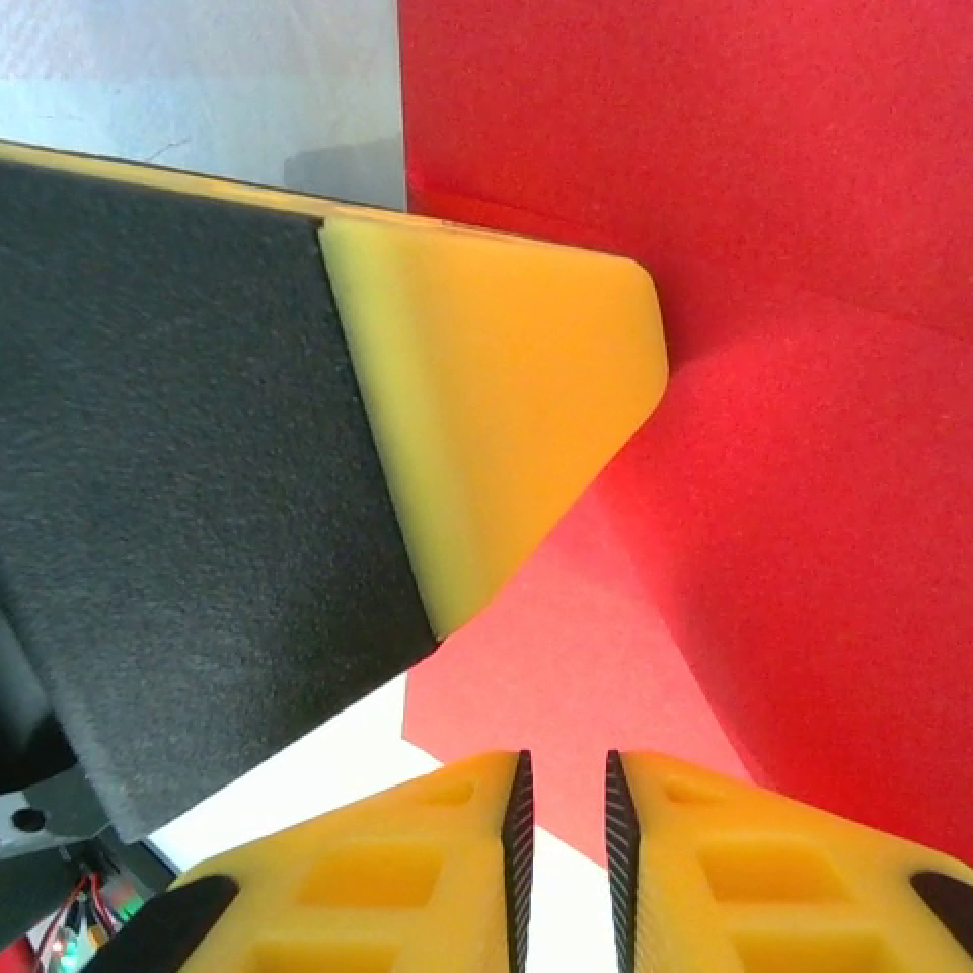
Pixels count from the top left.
Is the gripper's aim off the red sheet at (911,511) by no more than 3cm?
A) No
B) Yes
Answer: A) No
Range to the red sheet?
A) 3.8cm
B) 1.7cm
C) 8.1cm
Answer: C) 8.1cm
